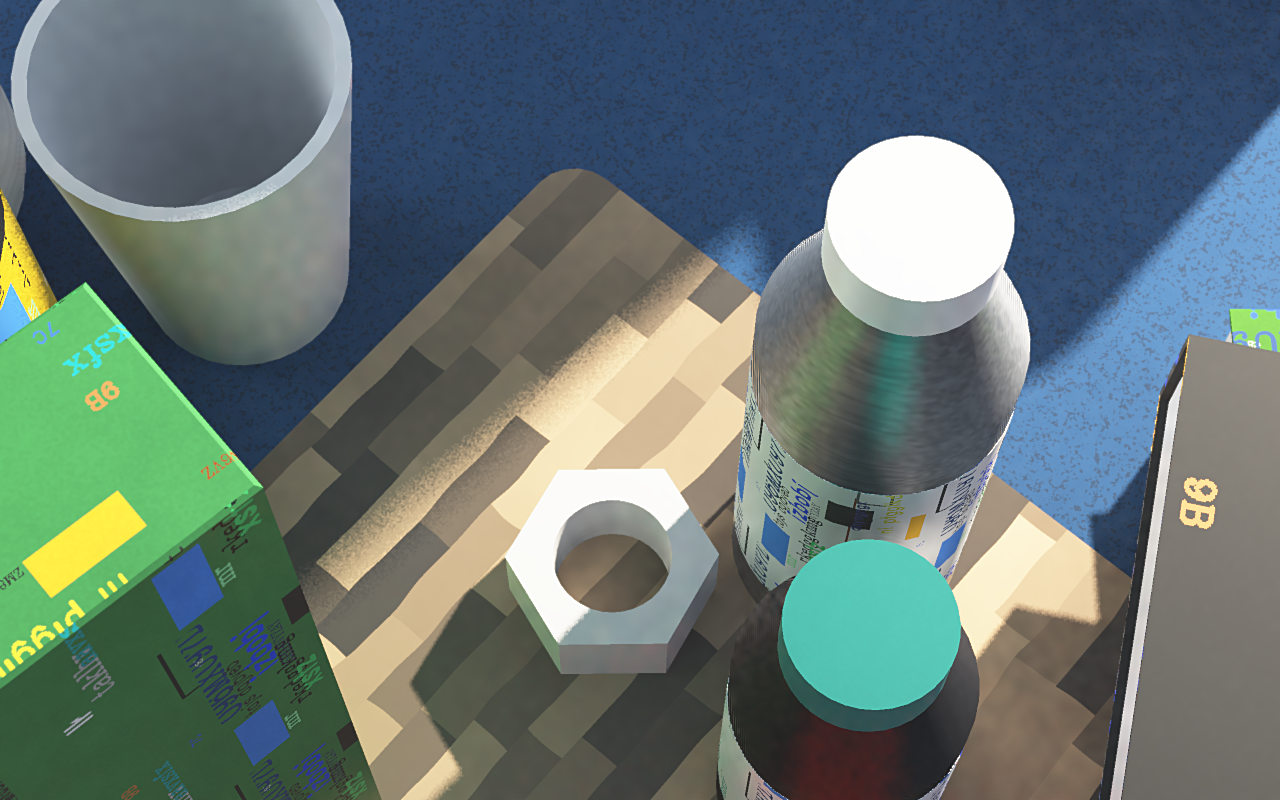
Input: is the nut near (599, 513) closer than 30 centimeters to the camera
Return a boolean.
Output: False
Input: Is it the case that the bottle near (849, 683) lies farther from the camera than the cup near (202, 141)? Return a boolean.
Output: False
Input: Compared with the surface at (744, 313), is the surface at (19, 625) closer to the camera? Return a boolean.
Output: True
